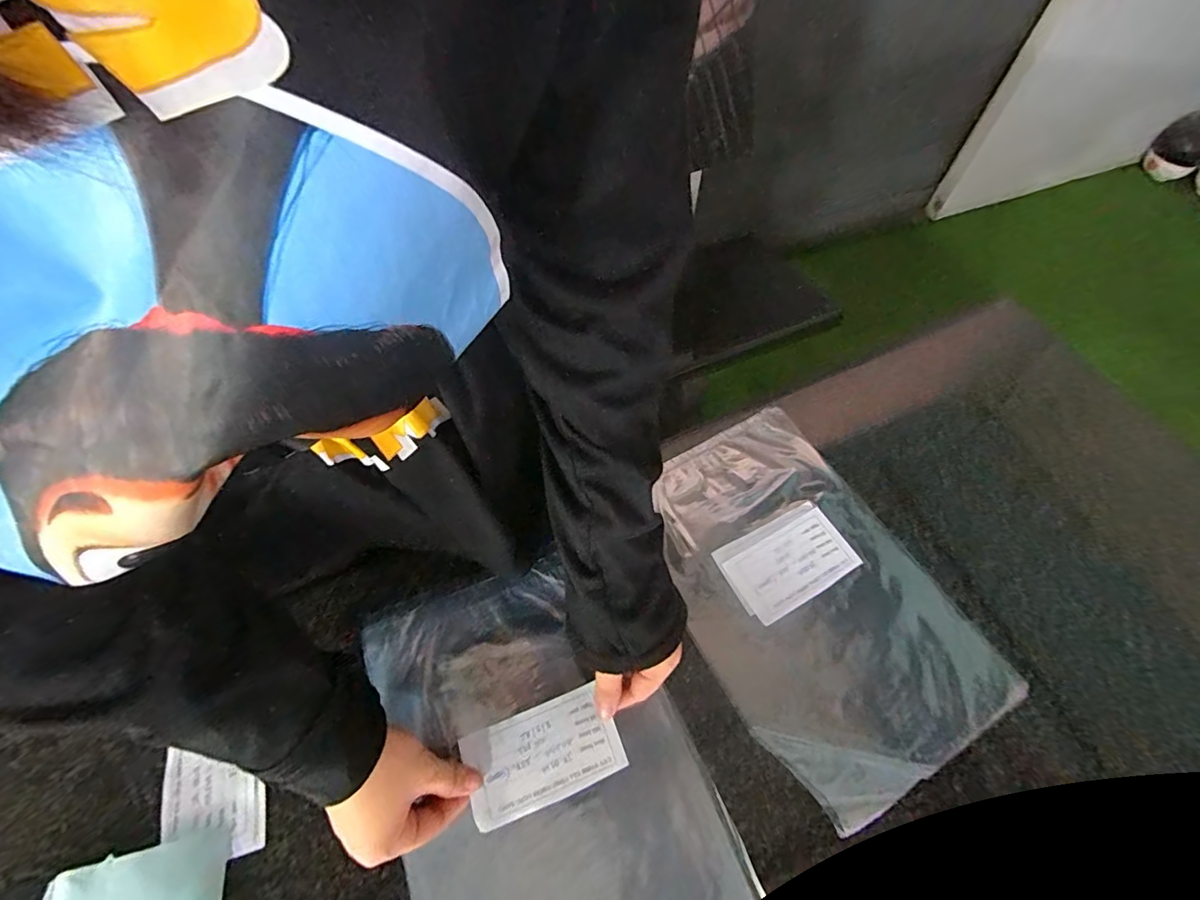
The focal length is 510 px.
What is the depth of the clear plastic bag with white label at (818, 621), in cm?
41.9
